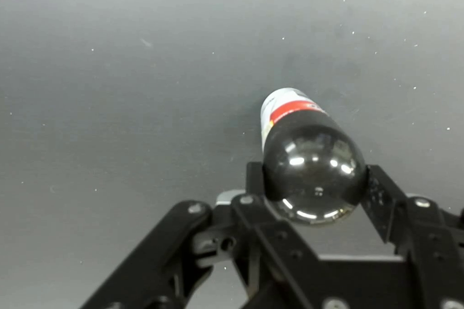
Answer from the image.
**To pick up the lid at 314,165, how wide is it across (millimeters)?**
47 millimetres wide.

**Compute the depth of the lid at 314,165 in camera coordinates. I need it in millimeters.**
That's 150 millimetres.

